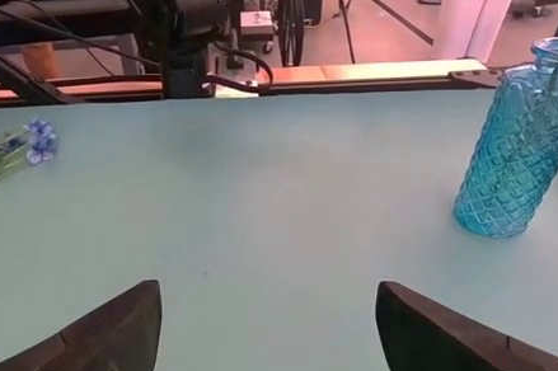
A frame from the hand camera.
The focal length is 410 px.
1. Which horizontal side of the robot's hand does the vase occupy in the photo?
right
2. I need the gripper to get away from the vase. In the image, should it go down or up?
down
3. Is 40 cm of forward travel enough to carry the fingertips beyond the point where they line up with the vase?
Yes
